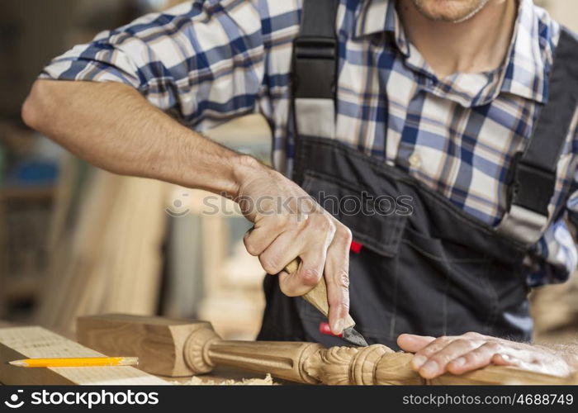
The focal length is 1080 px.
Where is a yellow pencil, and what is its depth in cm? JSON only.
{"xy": [78, 362], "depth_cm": 125.8}
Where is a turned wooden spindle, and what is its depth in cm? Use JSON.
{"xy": [267, 356], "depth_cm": 132.7}
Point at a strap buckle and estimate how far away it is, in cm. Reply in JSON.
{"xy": [531, 187], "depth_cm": 154.8}
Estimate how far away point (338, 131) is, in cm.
161.3
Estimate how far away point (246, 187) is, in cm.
133.5
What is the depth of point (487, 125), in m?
1.60
